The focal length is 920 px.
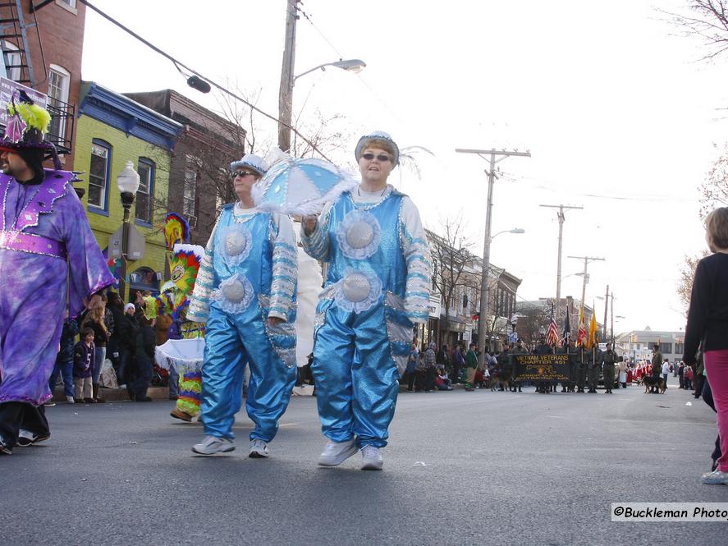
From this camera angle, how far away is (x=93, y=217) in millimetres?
24424

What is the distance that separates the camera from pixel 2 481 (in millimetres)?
4547

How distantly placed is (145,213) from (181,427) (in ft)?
61.5

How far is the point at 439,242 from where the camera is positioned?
4454cm

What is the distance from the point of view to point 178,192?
27.0 m

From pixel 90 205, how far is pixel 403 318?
20.5m

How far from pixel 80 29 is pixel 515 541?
915 inches

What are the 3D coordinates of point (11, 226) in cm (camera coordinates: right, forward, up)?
(-230, 599, 31)

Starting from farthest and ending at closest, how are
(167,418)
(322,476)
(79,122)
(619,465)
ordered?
(79,122) → (167,418) → (619,465) → (322,476)

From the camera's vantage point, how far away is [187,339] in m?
9.14

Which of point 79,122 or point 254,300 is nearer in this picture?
point 254,300

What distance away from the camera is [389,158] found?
19.0ft

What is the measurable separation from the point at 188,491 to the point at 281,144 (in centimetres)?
1447

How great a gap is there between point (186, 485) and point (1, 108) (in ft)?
57.4

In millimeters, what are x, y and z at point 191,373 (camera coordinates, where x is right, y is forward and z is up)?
(-1698, 9027, -995)

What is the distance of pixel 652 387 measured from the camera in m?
34.8

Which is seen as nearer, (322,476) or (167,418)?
(322,476)

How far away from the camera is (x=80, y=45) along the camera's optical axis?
78.5 ft

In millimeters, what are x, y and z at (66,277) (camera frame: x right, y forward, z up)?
(-1998, 6150, -33)

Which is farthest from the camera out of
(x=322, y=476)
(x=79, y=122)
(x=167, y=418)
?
(x=79, y=122)

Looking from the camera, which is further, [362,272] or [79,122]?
[79,122]

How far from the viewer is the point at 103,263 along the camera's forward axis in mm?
6164

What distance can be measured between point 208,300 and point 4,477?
2.09m
